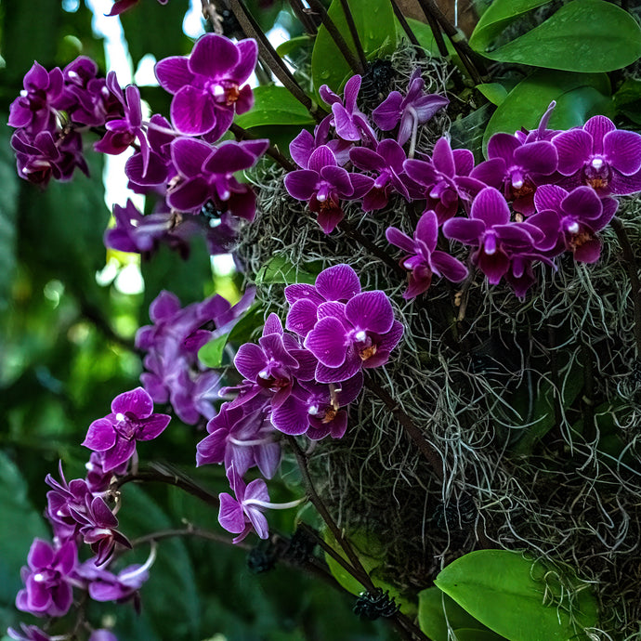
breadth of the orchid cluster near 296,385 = 3 inches.
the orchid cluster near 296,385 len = 6 inches.
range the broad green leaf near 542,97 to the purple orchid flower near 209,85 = 8 inches.
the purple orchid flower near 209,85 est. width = 2 inches.
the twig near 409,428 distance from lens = 25 inches.
